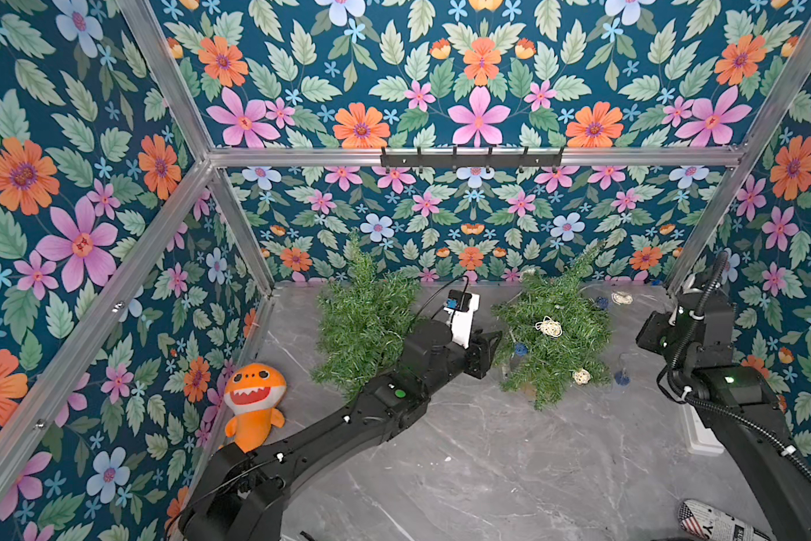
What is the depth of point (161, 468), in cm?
83.3
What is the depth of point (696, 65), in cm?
81.9
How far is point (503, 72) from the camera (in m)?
0.827
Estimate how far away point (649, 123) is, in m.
0.911
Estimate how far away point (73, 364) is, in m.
0.602
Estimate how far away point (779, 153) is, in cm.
87.8
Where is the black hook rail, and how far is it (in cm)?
(455, 161), 92.9 cm
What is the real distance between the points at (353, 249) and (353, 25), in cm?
53.1
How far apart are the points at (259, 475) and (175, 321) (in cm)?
59.1
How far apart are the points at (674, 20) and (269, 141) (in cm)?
83.1
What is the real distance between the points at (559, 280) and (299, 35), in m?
0.646
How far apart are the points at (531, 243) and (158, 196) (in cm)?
86.0
